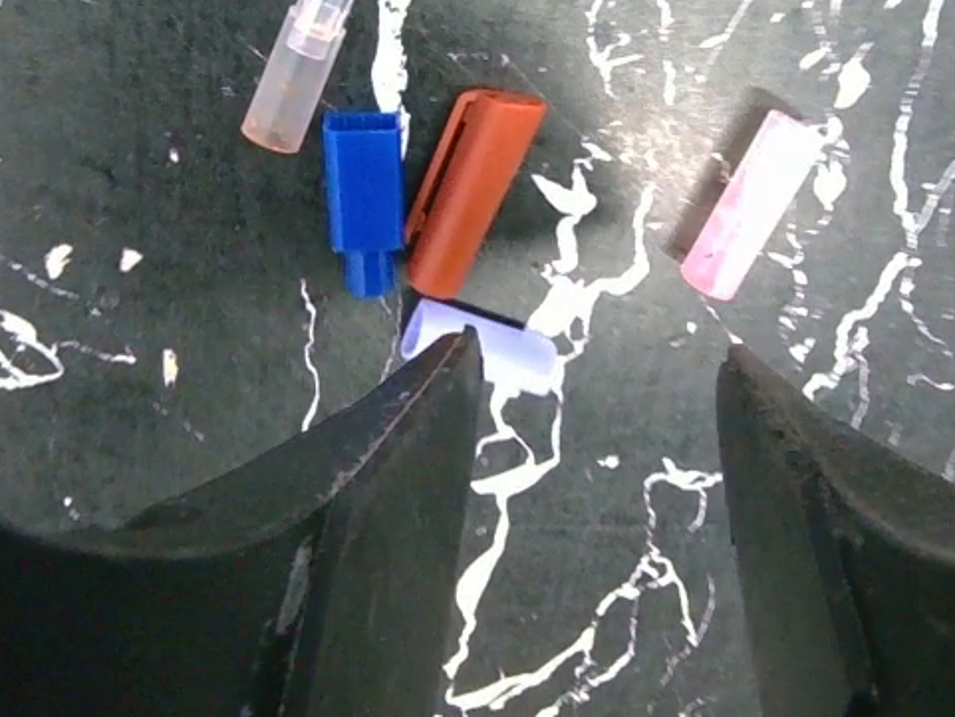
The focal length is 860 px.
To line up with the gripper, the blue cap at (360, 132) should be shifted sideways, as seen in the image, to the right.
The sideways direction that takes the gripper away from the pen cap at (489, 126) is right.
